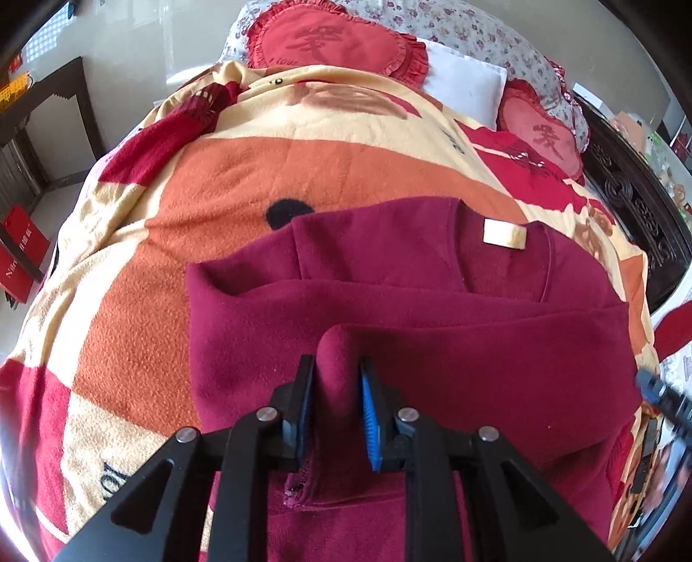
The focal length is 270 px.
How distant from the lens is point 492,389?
0.13m

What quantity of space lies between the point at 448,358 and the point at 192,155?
251mm

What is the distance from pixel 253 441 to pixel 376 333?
80 mm

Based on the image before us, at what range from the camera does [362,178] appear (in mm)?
187

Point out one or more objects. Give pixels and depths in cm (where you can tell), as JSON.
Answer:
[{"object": "white pillow", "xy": [464, 88], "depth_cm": 44.9}, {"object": "cream label", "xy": [504, 232], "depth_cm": 17.1}, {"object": "dark table", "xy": [52, 83]}, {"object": "bed blanket", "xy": [207, 181], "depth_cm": 17.5}]

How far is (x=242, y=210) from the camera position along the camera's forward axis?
17.0cm

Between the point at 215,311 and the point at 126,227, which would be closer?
the point at 215,311

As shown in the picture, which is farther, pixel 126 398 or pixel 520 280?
pixel 520 280

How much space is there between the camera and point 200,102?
0.646 feet

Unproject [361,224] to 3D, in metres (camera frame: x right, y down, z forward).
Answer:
(0.018, -0.046, 0.169)

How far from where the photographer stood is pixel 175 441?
0.198 feet

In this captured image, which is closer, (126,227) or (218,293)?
(218,293)

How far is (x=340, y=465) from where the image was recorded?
0.319 ft

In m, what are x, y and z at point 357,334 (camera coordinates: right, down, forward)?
(0.011, 0.018, 0.121)

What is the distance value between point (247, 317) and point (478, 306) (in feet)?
0.49

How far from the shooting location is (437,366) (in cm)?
13.0

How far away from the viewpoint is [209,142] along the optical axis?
0.633 ft

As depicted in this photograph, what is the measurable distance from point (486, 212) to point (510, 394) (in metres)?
0.15
